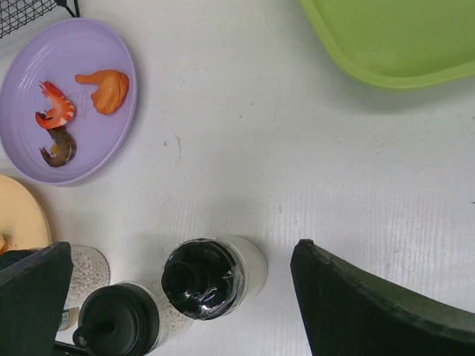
<question>If the purple plate at (76, 48) gets towed away from the middle of the image, which side goes last, left or right?</question>
<answer>Right</answer>
<question>If the camera swivels sideways, in which direction, right or left, does the tray at (408, 37) get centred before it is lost?</question>
<answer>Right</answer>
<question>Rotating the image by a full turn, which half holds the purple plate at (76, 48), right or left?</question>
<answer>Left</answer>
<question>After flipping this image so top swaps with bottom, is the tray at (408, 37) on the right or left?</question>
<answer>Right</answer>
